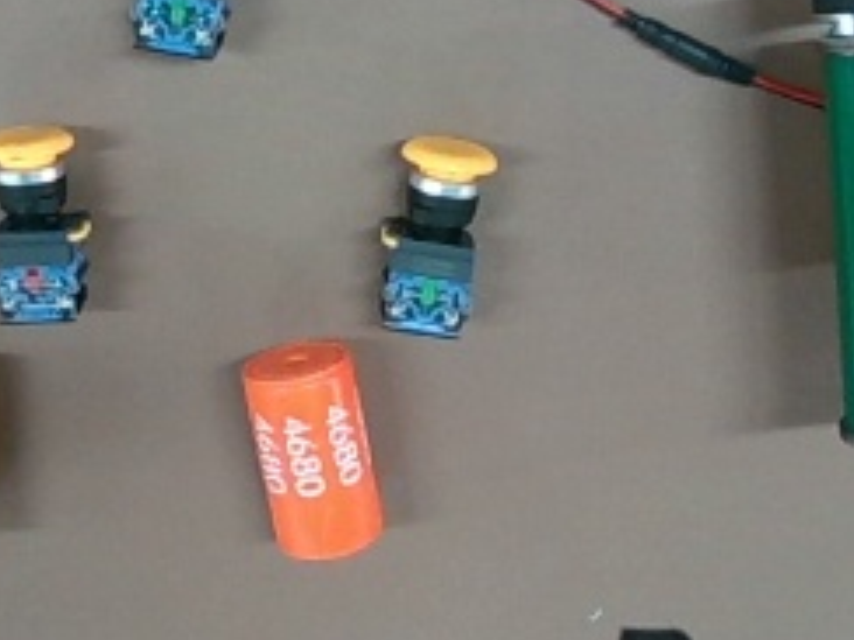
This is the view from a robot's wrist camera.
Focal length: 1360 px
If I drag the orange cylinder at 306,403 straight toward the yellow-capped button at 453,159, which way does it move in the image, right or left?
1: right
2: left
1

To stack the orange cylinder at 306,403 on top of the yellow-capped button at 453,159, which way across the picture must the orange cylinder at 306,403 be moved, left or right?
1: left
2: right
2

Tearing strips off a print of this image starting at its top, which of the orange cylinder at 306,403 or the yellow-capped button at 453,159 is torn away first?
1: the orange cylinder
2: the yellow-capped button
2

